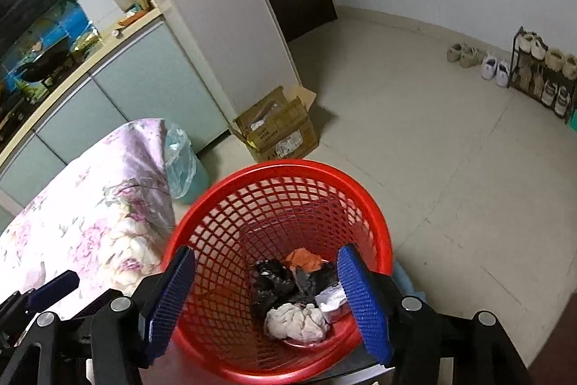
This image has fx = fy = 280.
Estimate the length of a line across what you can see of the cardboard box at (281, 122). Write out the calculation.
True span ≈ 29.6 cm
Edge pixels: (237, 127), (310, 120)
Span in pixels = sqrt((310 - 237)^2 + (127 - 120)^2) = 73 px
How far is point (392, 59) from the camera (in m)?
1.376
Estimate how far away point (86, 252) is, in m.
0.279
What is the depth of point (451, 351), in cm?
6.0
